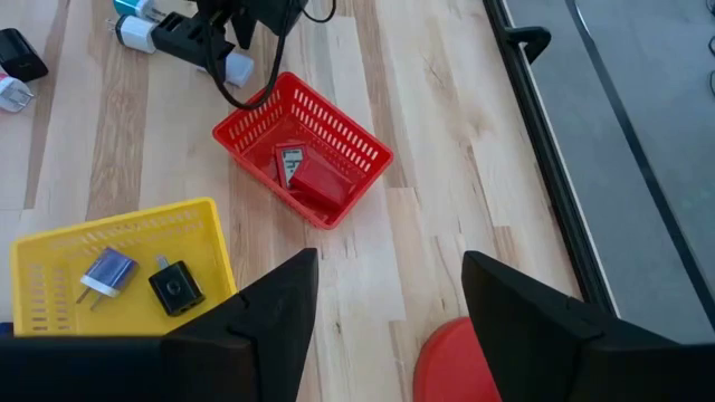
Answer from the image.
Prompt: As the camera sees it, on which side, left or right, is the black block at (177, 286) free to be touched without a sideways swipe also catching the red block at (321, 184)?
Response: left

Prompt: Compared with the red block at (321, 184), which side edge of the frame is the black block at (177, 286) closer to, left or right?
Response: left

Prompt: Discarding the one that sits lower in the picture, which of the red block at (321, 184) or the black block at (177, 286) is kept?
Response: the red block

